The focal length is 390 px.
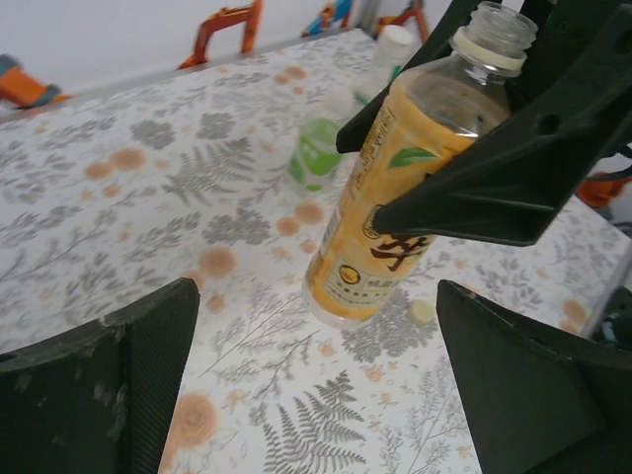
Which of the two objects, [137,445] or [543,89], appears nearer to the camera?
[137,445]

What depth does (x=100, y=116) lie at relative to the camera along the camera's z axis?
0.542 metres

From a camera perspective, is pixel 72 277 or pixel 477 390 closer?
pixel 477 390

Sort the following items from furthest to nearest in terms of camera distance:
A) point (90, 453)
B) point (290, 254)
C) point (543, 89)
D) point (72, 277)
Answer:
1. point (290, 254)
2. point (72, 277)
3. point (543, 89)
4. point (90, 453)

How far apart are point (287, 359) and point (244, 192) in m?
0.234

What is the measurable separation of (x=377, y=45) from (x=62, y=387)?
491mm

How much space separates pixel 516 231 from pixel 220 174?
0.426 metres

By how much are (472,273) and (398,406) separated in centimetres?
23.0

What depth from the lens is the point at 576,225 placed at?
668 millimetres

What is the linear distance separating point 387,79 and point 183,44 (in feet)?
1.225

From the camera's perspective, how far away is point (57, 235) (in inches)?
16.87

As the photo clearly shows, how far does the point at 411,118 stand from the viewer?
0.167 metres

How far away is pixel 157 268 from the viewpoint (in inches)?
17.15

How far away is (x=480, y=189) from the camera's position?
0.562 feet

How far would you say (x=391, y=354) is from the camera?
0.447 meters

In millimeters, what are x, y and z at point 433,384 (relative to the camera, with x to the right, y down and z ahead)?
(138, 167, 438)

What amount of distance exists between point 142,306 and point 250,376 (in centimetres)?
31.0

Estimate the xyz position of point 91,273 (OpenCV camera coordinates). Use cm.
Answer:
(-23.8, 3.8, 41.4)

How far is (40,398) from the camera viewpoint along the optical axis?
0.065 m

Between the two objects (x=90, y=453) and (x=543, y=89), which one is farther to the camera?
(x=543, y=89)

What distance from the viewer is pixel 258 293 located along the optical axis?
449 mm

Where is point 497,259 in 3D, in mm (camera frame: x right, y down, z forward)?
(276, 32, 575)

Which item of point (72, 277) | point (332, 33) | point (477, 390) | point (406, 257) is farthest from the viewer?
point (332, 33)
